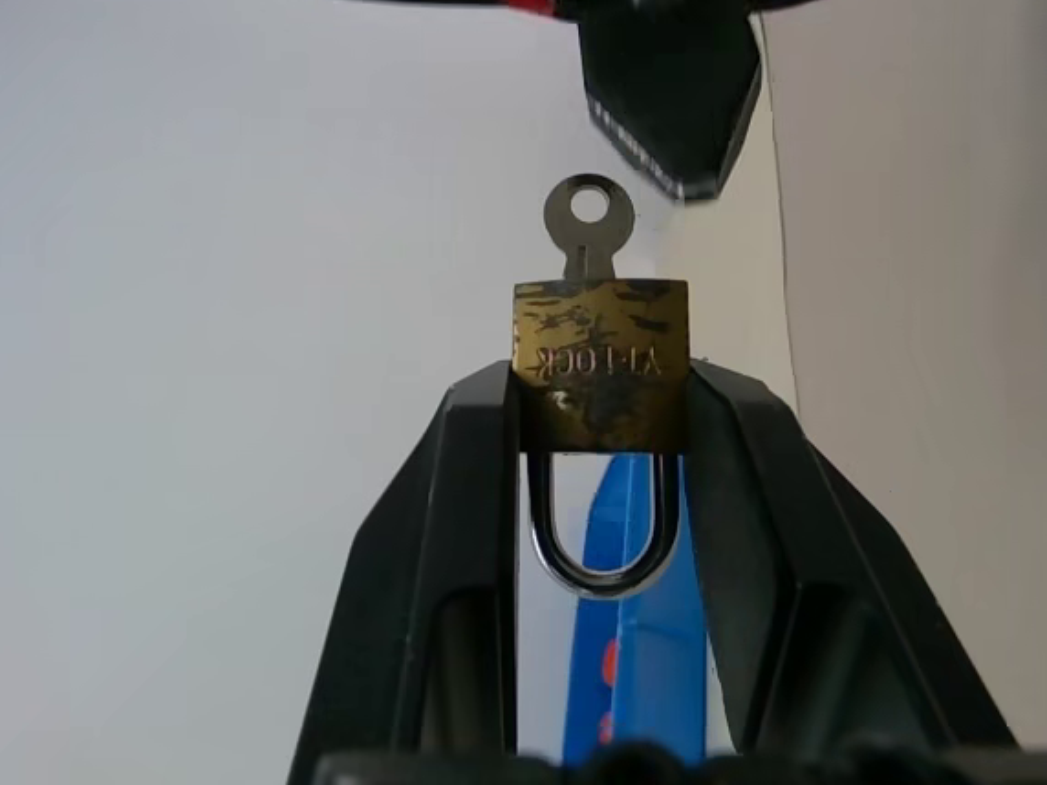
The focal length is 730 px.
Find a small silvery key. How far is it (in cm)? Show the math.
Location: (586, 222)
Edges: (546, 228), (632, 228)
Span in the image = 632 − 546 = 86 px
Real span ≈ 1.3 cm
Depth = focal length × real span / span in the image = 730 × 1.3 / 86 = 11.0 cm
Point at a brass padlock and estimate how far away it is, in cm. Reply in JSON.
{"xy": [599, 363], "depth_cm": 9.4}
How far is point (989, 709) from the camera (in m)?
0.054
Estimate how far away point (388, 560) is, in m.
0.064
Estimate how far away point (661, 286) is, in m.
0.098
